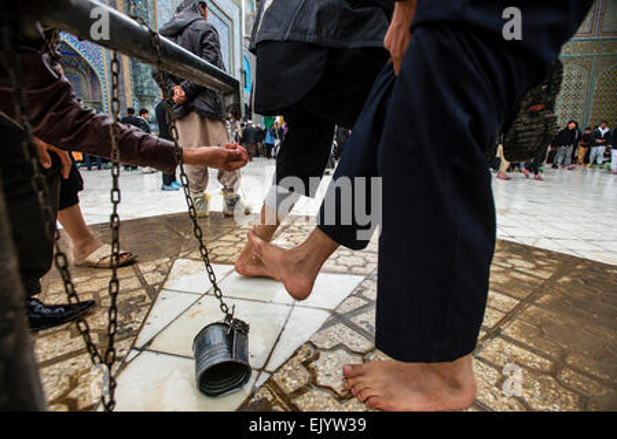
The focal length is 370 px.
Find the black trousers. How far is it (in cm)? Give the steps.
Pixel: (432, 187)
Endpoints: (412, 360), (451, 28)
Size in pixels = sqrt((451 - 412)^2 + (360 - 28)^2) = 334 px
Physical size ≈ 60.9 cm
Distance from the camera = focal length * physical size / size in pixels = 370 * 60.9 / 334 = 67.5 cm
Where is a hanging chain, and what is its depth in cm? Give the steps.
Pixel: (114, 235)
Endpoints: (109, 410), (114, 51)
Size in pixels = sqrt((114 - 109)^2 + (410 - 51)^2) = 359 px
Physical size ≈ 67.3 cm
Distance from the camera = focal length * physical size / size in pixels = 370 * 67.3 / 359 = 69.4 cm
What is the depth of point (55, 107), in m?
0.937
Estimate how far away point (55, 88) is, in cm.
93.4
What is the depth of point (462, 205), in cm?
67.4
